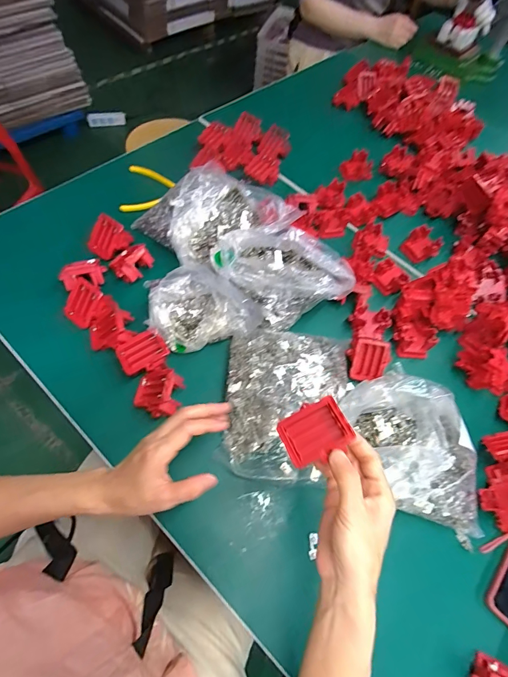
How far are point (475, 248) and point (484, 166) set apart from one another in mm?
206

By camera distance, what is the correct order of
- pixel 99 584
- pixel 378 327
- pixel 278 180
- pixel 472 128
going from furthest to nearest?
pixel 472 128 → pixel 278 180 → pixel 378 327 → pixel 99 584

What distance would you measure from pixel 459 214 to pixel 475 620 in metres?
0.671

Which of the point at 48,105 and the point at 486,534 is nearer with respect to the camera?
the point at 486,534

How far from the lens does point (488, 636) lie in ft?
1.337

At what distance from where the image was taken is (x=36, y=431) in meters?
1.132

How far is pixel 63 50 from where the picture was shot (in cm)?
153.2

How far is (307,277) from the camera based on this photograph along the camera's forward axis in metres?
0.498

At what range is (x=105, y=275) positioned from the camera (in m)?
0.575

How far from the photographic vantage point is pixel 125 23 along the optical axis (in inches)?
84.15

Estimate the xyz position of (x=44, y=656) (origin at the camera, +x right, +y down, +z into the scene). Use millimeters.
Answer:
(-147, 223, 244)

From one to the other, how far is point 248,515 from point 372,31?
140.6 centimetres

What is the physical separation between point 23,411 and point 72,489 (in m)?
0.984

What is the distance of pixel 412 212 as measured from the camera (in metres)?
0.735

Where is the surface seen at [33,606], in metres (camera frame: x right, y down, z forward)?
(-0.174, 0.211, 0.274)

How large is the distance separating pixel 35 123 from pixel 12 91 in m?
0.140

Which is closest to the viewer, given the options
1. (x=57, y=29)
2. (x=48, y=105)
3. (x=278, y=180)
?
(x=278, y=180)

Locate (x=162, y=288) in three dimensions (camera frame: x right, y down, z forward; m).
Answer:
(-0.140, -0.077, 0.534)

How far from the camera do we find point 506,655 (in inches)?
15.64

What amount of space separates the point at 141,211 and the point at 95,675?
64.3 cm

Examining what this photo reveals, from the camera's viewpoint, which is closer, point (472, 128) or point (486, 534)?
point (486, 534)

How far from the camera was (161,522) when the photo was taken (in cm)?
43.1

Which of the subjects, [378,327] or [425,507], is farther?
[378,327]
